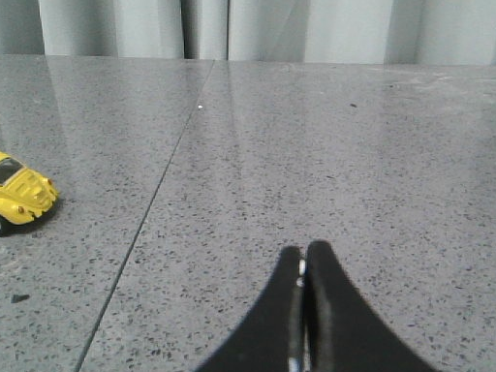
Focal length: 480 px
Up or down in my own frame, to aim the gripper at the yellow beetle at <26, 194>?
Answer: down
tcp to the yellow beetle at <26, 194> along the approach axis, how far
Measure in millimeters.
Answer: 155 mm
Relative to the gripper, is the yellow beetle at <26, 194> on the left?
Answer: yes
